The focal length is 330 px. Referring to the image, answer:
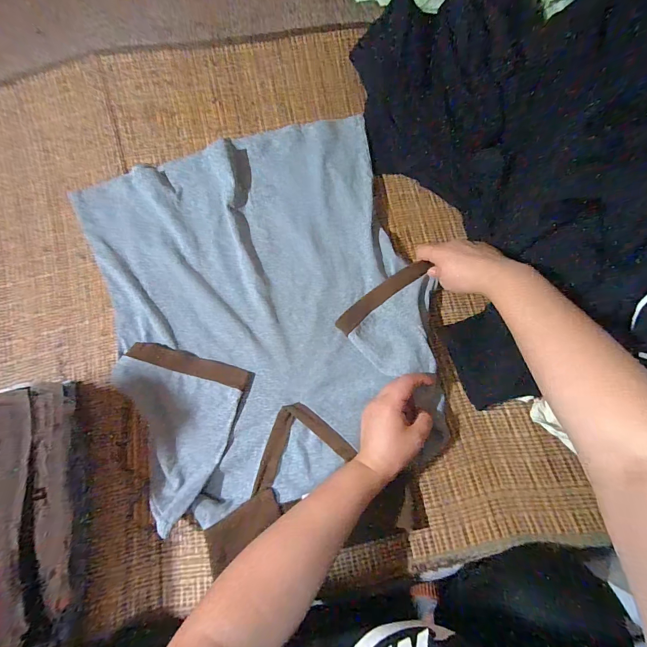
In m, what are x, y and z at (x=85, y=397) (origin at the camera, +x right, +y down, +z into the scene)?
(-0.315, 0.098, 0.448)

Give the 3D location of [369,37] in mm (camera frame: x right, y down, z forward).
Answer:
(68, -415, 477)

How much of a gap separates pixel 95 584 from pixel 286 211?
19.55 inches

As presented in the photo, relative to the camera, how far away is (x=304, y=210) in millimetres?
483

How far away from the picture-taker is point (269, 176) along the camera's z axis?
48.6 cm

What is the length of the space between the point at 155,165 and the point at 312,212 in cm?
23.8

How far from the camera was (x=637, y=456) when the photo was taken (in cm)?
22.6

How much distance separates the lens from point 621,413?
24.4 cm

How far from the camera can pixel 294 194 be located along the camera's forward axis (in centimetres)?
48.6

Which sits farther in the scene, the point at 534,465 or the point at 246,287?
the point at 246,287

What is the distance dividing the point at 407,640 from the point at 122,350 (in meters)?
0.43

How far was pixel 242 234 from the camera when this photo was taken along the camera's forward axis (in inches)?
18.56

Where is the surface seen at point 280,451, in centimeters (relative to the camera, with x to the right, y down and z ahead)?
(-5.3, 15.7, 40.9)

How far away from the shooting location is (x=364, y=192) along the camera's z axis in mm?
478

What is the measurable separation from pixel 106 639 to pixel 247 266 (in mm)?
431

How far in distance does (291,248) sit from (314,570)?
14.88 inches

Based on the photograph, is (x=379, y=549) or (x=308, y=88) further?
(x=308, y=88)

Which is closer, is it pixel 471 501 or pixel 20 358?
pixel 471 501

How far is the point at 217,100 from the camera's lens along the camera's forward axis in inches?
19.34

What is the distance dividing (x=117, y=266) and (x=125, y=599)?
0.40 meters

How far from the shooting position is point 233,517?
0.38m
